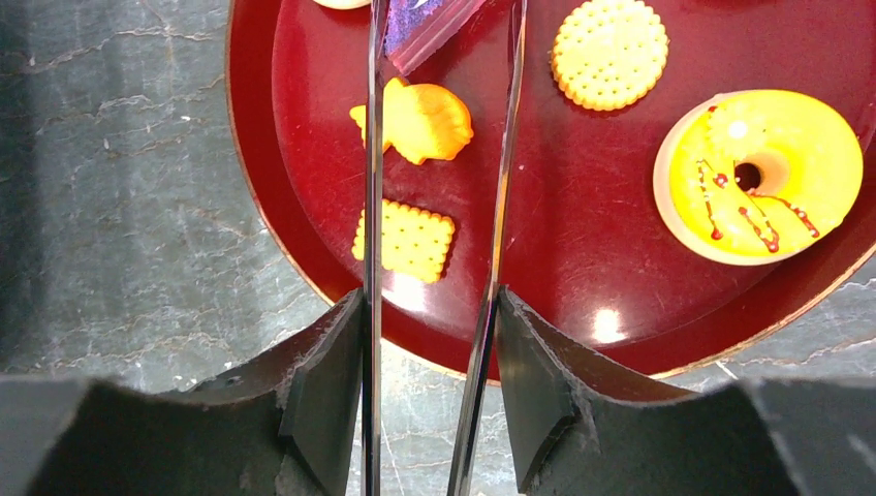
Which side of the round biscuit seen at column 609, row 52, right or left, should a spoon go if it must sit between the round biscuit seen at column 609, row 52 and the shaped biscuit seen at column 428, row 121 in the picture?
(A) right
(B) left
(B) left
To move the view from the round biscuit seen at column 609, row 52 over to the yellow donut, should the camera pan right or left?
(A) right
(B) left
(A) right
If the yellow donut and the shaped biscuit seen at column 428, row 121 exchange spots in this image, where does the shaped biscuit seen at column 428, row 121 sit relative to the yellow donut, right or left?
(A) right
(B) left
(A) right
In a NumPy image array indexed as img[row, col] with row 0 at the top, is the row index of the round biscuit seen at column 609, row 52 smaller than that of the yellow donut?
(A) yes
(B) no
(A) yes
